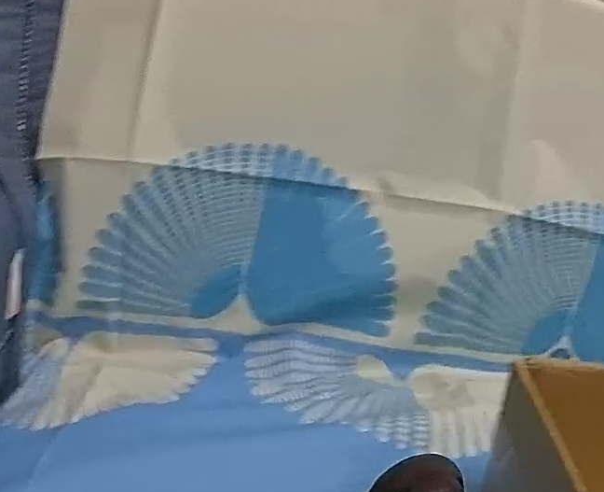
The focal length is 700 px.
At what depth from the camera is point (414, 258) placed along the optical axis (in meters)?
0.607

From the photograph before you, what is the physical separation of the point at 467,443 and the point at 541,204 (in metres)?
0.234

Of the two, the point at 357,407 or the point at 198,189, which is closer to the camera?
the point at 357,407

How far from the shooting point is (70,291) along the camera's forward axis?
596mm

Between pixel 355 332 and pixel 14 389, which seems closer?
pixel 14 389

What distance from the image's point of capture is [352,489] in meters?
0.446

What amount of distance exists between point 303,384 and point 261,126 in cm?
22.2

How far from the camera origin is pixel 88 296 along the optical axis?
0.598 meters

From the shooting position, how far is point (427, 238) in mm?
606

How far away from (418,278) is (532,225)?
0.115 m

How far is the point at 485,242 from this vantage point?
606 millimetres

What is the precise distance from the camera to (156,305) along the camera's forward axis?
608 mm

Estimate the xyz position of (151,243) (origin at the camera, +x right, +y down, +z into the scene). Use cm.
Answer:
(-13.1, -0.5, 59.6)

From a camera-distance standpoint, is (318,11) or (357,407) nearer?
(357,407)

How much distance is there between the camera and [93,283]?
1.954ft

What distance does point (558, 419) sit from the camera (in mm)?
381

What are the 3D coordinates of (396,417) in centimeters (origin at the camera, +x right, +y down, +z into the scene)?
(7.2, 13.2, 52.1)

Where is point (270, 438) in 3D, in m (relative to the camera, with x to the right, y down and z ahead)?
(-0.025, 0.138, 0.491)

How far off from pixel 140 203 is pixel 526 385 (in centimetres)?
37.0

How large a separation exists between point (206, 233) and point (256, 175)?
65mm

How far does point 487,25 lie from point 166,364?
411 millimetres
